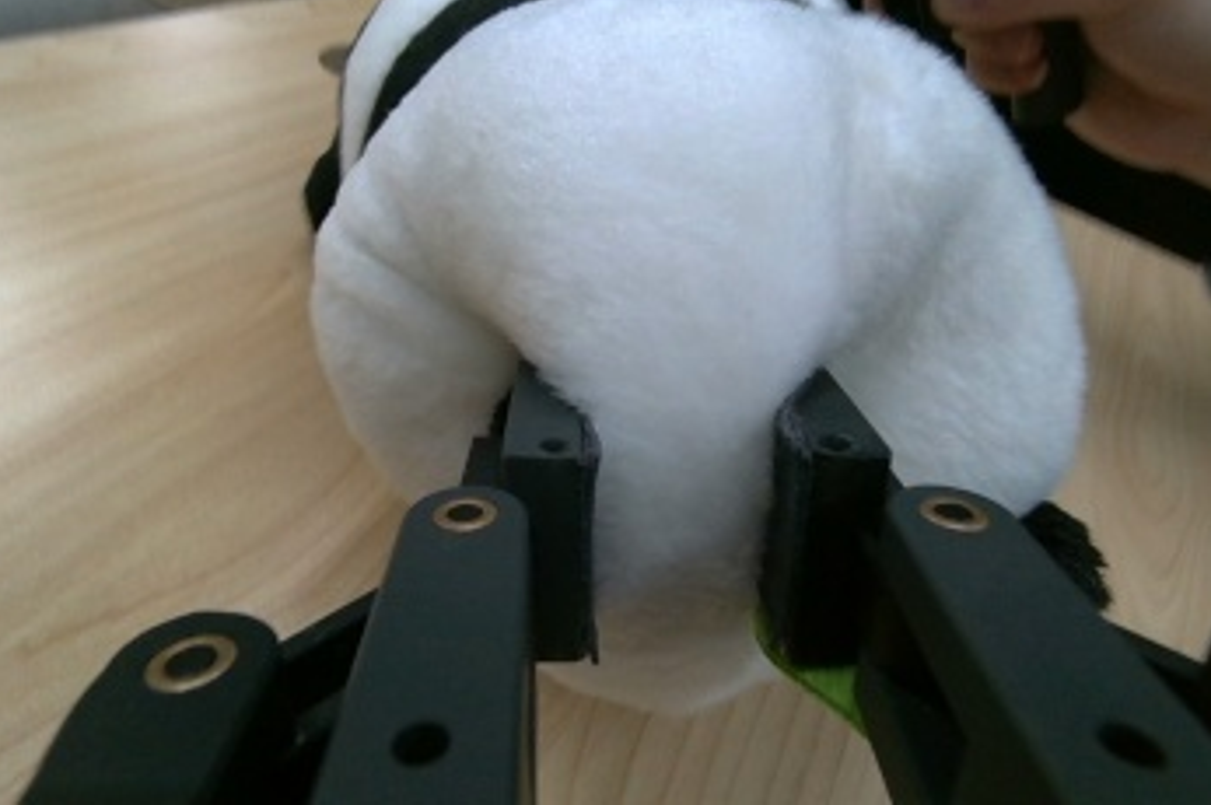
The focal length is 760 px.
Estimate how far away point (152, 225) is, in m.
0.250
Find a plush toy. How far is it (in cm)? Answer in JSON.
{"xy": [691, 197], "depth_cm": 8.6}
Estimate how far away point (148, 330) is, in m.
0.216
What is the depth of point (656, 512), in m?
0.093
